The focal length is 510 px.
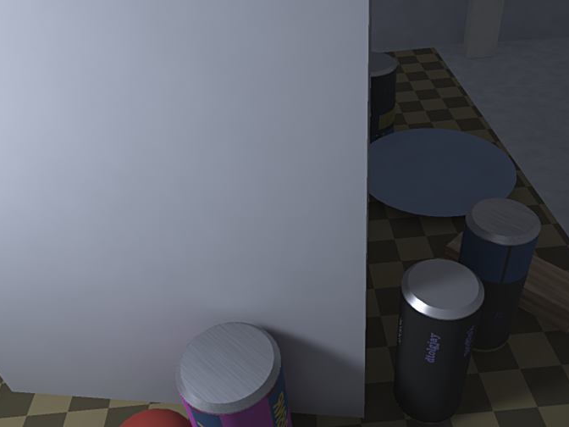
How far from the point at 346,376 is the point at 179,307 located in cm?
13.2

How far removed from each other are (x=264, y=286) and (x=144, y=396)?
0.19 metres

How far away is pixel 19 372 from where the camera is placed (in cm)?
43.8

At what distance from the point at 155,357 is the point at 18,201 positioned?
157 millimetres

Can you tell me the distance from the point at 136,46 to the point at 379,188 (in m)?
0.43

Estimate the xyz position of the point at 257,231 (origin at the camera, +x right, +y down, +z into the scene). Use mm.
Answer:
(-15, 10, 297)

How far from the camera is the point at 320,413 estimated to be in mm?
414

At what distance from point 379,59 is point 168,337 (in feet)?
1.54

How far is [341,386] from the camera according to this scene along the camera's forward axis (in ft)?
1.27

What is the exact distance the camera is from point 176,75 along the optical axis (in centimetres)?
24.1

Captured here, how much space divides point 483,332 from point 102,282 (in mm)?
303

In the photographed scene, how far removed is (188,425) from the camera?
1.207ft

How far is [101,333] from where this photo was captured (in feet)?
1.26

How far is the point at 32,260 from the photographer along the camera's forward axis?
1.121 ft

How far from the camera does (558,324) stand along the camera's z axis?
1.487 ft

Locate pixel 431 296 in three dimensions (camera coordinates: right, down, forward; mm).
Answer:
(94, 53, 327)

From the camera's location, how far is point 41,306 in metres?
0.37

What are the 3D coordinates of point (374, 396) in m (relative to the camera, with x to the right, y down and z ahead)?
(0.075, 0.151, 0.424)
